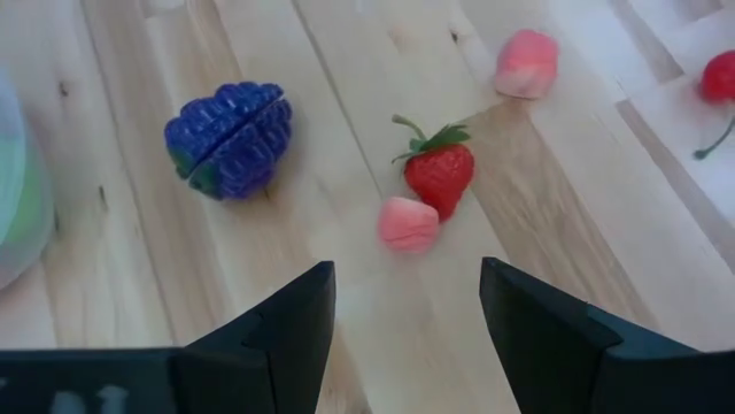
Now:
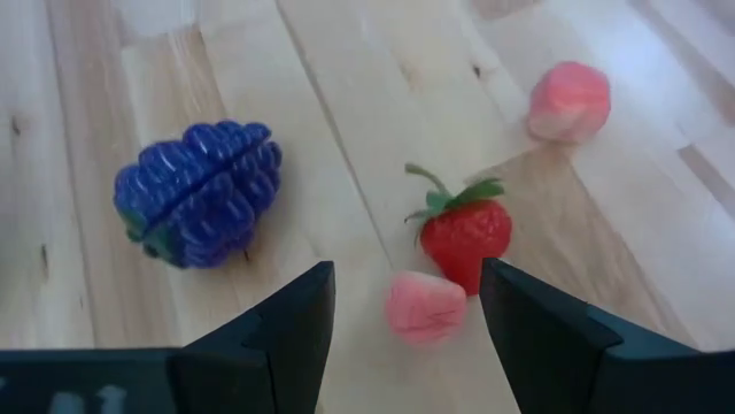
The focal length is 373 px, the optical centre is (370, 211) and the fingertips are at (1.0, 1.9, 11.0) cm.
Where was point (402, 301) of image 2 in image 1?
[389, 219]
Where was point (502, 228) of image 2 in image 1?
[466, 164]
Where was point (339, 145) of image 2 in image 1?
[338, 100]
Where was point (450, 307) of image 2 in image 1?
[426, 222]
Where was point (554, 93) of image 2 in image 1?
[513, 57]
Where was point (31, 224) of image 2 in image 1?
[88, 168]
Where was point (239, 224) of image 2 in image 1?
[262, 165]
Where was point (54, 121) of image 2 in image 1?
[95, 83]
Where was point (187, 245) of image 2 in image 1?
[224, 179]
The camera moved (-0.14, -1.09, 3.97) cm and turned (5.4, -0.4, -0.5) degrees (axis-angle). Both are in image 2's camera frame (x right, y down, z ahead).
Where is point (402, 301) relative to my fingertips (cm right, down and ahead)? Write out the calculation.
Match in image 1: (389, 219)
Lens distortion: small
Without the rotation = (389, 219) rotated by (-5.4, 0.4, 0.5) degrees = (392, 255)
Parallax in y = 255 - 301 = -46 px
Pixels from centre = 255 - 211 = 44 px
Depth = (focal length × move down - pixels from centre × move ahead) / parallax = (373 × (-1.09) - 44 × 3.97) / (-46) = (-406.57 - 174.68) / (-46) = -581.25 / (-46) = 12.6 cm
Right of the camera = (x - centre x) × depth / focal length = (402 - 370) × 12.6 / 373 = 1.1 cm
Down from the camera = (y - centre y) × depth / focal length = (301 - 211) × 12.6 / 373 = 3.0 cm
Offset = (right, down, depth) - fingertips = (1.1, 3.0, 12.6) - (1.0, 1.9, 11.0) = (0.1, 1.1, 1.6) cm
Between the fingers? maybe
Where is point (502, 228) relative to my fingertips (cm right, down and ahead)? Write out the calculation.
Match in image 1: (466, 164)
Lens distortion: small
Without the rotation = (466, 164) rotated by (-5.4, 0.4, 0.5) degrees = (468, 200)
Parallax in x = 468 - 502 = -34 px
Pixels from centre = 468 - 370 = 98 px
Depth = (focal length × move right - pixels from centre × move ahead) / parallax = (373 × (-0.14) - 98 × 3.97) / (-34) = (-52.22 - 389.06) / (-34) = -441.28 / (-34) = 13.0 cm
Right of the camera = (x - centre x) × depth / focal length = (502 - 370) × 13.0 / 373 = 4.6 cm
Down from the camera = (y - centre y) × depth / focal length = (228 - 211) × 13.0 / 373 = 0.6 cm
Offset = (right, down, depth) - fingertips = (4.6, 0.6, 13.0) - (1.0, 1.9, 11.0) = (3.6, -1.3, 2.0) cm
Between the fingers? no
